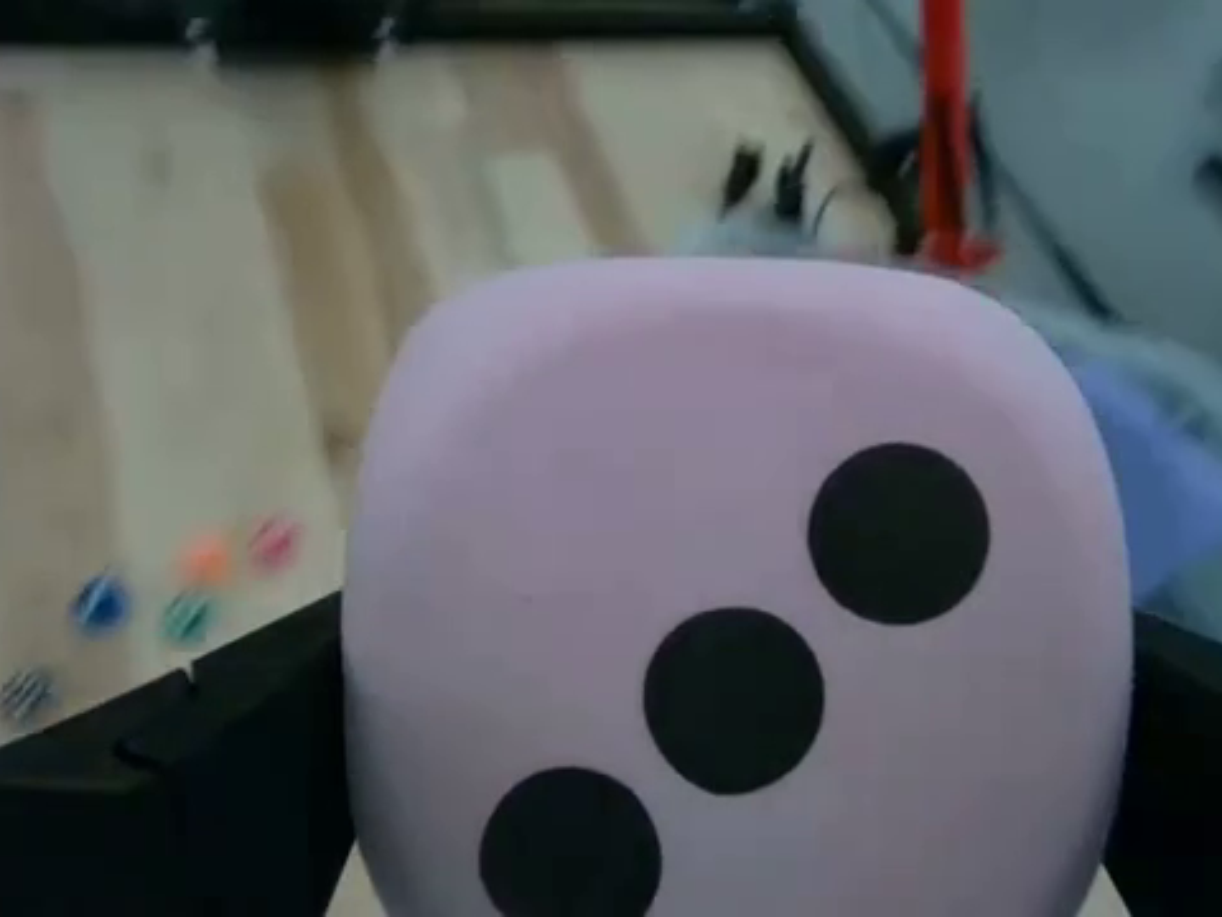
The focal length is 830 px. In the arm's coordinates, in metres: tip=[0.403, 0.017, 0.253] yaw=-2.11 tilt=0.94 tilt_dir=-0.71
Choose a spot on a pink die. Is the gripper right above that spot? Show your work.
Pink die: at (739, 615)
Spot straight below the gripper: (714, 602)
Error right in the picture ≈ -0.008 m (as if seen from straight overhead; perspective puts the point's pixel right of the landing spot)
Error up in the picture ≈ -0.013 m
Picture right, in the arm's axes = (cos(yaw), sin(yaw)) = (cos(-2.11), sin(-2.11)) = (-0.513, -0.858)
Picture up, in the arm's axes = (-sin(yaw), cos(yaw)) = (0.858, -0.513)
Move = error right · picture right + error up · picture up = -0.008 · (-0.513, -0.858) + (-0.013) · (0.858, -0.513) = (-0.007, 0.014) m
Goal = tip + move = (0.403, 0.017) + (-0.007, 0.014) = (0.396, 0.031) m
Distance to move = √((-0.007)² + 0.014²) = 0.016 m
Lined up (within 0.02 m)? 0.016 < 0.02, so yes
